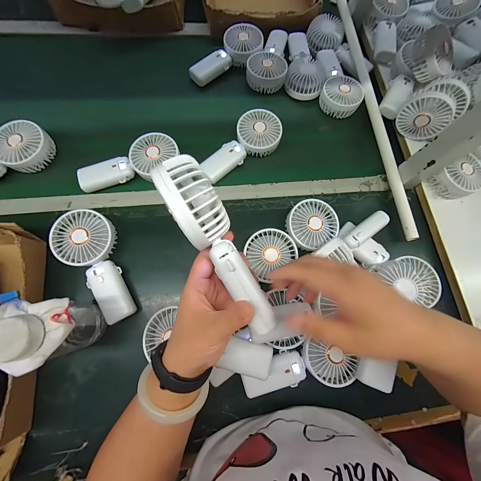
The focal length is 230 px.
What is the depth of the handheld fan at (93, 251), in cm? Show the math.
Edge pixels: (60, 216), (135, 312)
Physical size ≈ 19.7 cm
Apparent size = √((135 − 60)² + (312 − 216)²) = 122 px
Depth = focal length × physical size / apparent size = 230 × 19.7 / 122 = 37.1 cm
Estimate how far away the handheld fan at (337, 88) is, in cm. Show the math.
Edge pixels: (333, 50), (337, 119)
Physical size ≈ 15.7 cm
Apparent size = √((337 − 333)² + (119 − 50)²) = 69 px
Depth = focal length × physical size / apparent size = 230 × 15.7 / 69 = 52.3 cm
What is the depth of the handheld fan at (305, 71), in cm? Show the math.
Edge pixels: (303, 33), (298, 100)
Physical size ≈ 15.5 cm
Apparent size = √((303 − 298)² + (100 − 33)²) = 67 px
Depth = focal length × physical size / apparent size = 230 × 15.5 / 67 = 53.2 cm
